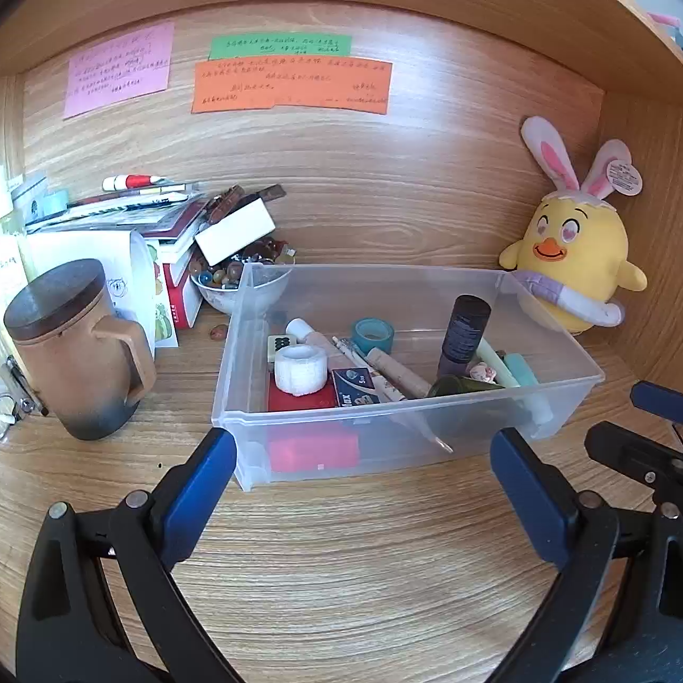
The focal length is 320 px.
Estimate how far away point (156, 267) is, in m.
0.235
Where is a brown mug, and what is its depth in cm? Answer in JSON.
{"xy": [87, 360], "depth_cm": 15.1}
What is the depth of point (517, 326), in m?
0.294
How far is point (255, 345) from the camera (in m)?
0.264
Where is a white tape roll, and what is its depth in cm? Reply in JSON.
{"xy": [300, 367], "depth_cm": 21.4}
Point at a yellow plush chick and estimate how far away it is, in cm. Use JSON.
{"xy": [570, 258], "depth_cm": 29.5}
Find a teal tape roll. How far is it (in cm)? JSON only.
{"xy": [371, 332], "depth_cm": 30.0}
